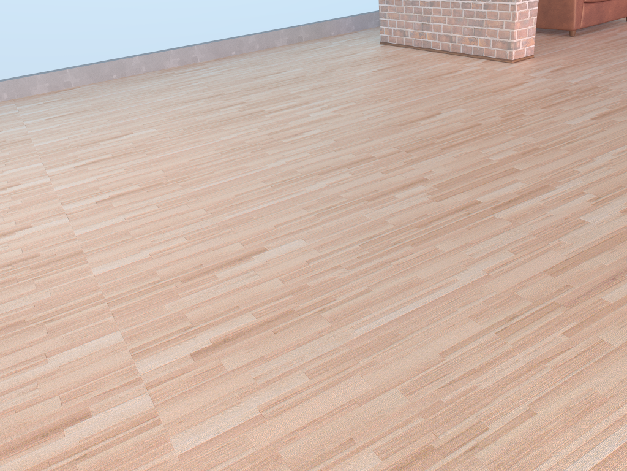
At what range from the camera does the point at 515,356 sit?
1156mm

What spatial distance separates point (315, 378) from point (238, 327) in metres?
0.27

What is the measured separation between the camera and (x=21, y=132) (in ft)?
10.5

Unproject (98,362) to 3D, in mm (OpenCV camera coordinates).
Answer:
(-506, 297, 1276)

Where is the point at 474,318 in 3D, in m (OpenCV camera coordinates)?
(0.38, 0.20, 1.28)

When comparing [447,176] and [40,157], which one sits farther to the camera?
[40,157]

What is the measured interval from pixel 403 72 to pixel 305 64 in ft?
2.92

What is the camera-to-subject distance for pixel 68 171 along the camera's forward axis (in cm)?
250

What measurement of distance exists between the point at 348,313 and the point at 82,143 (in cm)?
212

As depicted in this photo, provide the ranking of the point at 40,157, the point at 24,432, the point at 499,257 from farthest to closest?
the point at 40,157 > the point at 499,257 > the point at 24,432

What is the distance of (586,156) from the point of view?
6.78ft

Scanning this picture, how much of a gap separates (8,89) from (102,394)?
12.1 feet

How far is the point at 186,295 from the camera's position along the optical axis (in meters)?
1.49

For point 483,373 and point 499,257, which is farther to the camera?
point 499,257

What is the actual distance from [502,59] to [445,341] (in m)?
2.90

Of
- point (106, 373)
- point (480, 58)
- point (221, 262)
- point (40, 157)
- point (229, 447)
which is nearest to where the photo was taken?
point (229, 447)

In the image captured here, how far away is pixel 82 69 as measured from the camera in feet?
14.0

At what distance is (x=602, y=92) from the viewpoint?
2.77 m

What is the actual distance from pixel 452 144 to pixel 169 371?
1.59 m

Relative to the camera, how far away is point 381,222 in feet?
5.76

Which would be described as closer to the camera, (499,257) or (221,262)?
(499,257)

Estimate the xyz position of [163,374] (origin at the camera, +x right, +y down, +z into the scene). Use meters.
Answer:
(-0.34, 0.31, 1.22)

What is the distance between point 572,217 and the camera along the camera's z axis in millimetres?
1660
